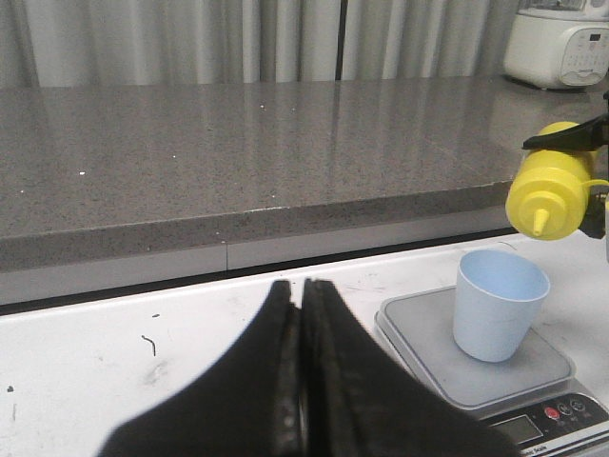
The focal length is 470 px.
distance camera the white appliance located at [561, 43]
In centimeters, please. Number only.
109
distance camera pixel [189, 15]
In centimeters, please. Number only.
105
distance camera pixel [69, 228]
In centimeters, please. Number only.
51
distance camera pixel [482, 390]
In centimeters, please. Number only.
41
